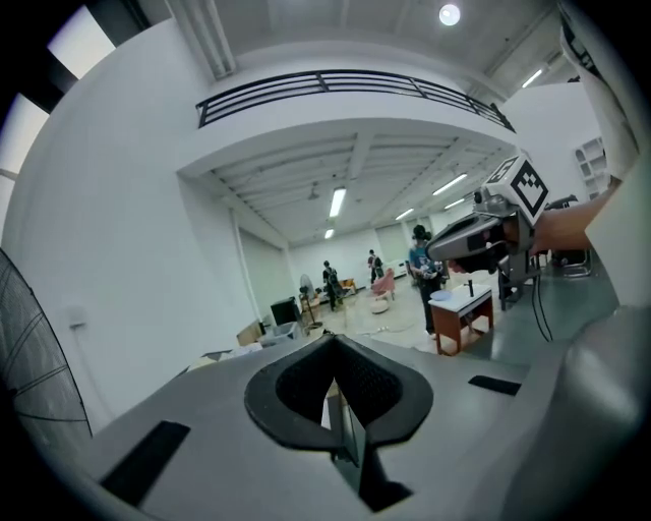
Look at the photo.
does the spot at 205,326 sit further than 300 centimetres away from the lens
No.
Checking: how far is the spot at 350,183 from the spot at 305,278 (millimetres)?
Around 2568 millimetres.
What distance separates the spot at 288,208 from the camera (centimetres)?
Around 319.0 centimetres.
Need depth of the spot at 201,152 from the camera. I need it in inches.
Around 39.7 inches.
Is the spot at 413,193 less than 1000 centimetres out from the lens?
Yes.
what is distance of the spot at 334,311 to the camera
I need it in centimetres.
Around 447.6 centimetres.
